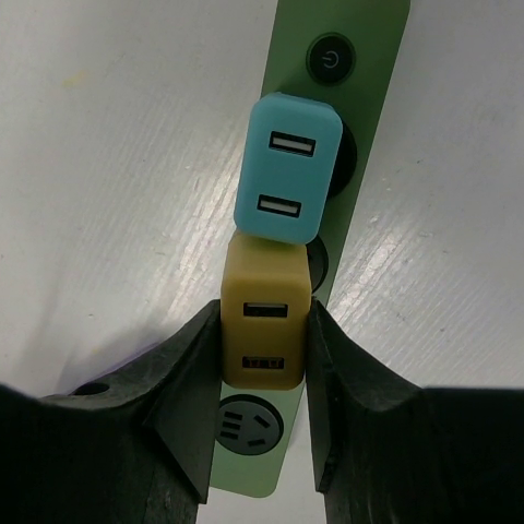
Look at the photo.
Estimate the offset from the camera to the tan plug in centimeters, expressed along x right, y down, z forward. (-0.4, 1.0, 12.6)
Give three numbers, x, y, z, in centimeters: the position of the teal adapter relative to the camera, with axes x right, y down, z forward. (0.2, -2.5, 12.2)
